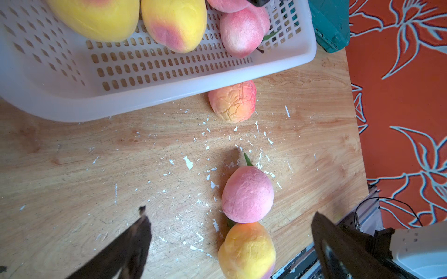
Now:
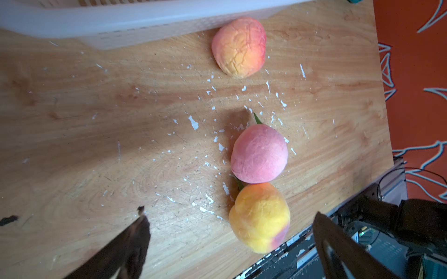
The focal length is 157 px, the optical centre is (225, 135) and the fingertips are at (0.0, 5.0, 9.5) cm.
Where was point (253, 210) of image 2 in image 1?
[242, 251]
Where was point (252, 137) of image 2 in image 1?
[242, 180]
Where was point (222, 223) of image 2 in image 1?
[211, 261]
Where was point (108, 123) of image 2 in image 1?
[107, 166]
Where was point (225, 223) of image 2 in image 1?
[214, 261]
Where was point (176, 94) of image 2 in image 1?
[173, 136]
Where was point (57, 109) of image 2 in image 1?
[59, 155]
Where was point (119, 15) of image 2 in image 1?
[137, 97]
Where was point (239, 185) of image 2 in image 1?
[229, 222]
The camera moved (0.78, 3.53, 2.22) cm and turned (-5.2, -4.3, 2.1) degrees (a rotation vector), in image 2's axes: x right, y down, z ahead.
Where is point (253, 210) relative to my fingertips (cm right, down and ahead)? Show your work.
Same point in image 1: (242, 251)
Lens distortion: small, but non-square pixels can throw off triangulation
Depth ≈ 18.8 cm
Right of the camera ≈ 3.3 cm
Down from the camera ≈ 8.4 cm
Offset = (right, down, depth) - fingertips = (3.3, 8.4, 18.8) - (0.0, 5.0, 9.5) = (3.3, 3.4, 9.3) cm
Between the fingers? no
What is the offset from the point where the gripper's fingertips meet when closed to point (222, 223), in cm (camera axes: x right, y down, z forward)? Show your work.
Same point in image 1: (211, 261)
Lens distortion: small, but non-square pixels can throw off triangulation
Depth ≈ 23.6 cm
Right of the camera ≈ -0.4 cm
Down from the camera ≈ 12.5 cm
Offset = (right, down, depth) - fingertips = (-0.4, 12.5, 23.6) - (0.0, 5.0, 9.5) = (-0.4, 7.5, 14.1) cm
Between the fingers? no
